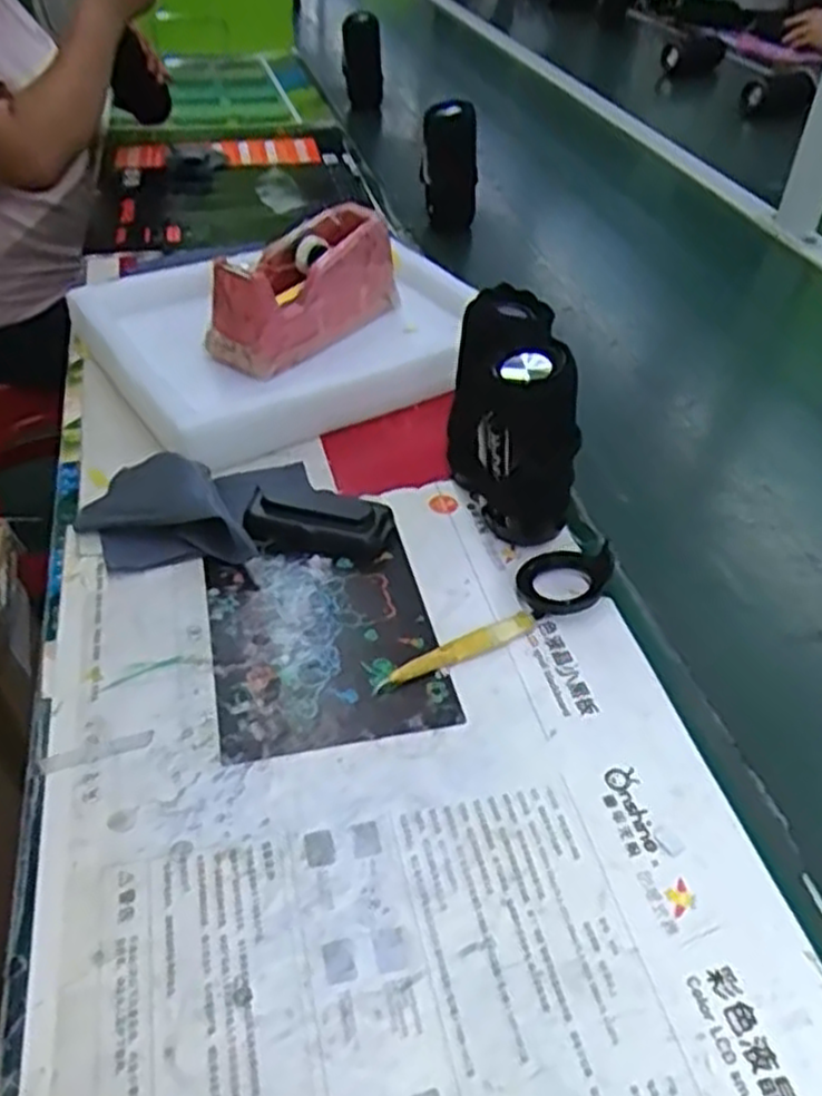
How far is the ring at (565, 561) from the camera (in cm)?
59.0
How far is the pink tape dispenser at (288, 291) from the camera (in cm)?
80.9
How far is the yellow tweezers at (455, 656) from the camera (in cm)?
55.1
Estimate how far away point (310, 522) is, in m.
0.613
